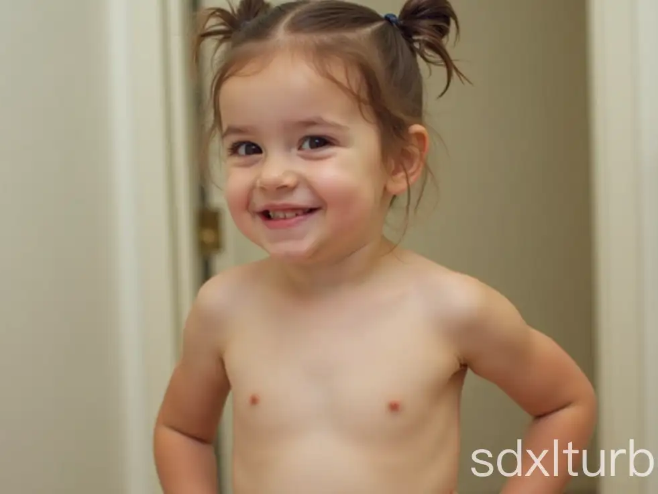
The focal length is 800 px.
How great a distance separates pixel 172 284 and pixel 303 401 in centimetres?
58

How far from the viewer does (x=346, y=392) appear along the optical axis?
704 millimetres

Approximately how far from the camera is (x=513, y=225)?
1.59 meters

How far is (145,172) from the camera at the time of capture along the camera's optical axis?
1.22 metres

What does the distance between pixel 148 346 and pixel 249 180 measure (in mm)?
644

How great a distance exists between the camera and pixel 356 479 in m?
0.68

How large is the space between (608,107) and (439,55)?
44cm

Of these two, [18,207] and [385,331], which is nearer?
[385,331]

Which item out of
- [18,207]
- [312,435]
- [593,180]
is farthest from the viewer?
[593,180]

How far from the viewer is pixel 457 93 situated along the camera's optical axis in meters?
1.55

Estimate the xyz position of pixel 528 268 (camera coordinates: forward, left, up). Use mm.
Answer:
(1604, -400, -42)

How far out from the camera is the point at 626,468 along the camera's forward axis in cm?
111

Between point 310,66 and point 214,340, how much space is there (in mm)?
285

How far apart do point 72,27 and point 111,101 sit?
0.14 metres

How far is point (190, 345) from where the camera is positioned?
794mm

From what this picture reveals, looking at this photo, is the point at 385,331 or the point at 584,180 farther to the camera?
the point at 584,180

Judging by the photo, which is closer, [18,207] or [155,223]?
[18,207]

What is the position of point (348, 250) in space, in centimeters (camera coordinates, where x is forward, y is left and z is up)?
(73, -2, 0)

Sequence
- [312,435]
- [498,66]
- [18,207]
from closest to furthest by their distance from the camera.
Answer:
[312,435]
[18,207]
[498,66]

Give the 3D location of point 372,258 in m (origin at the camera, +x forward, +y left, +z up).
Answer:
(0.76, -0.04, -0.01)

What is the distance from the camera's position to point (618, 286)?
3.61ft

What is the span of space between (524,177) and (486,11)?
330mm

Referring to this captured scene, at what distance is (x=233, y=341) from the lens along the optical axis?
0.77 m
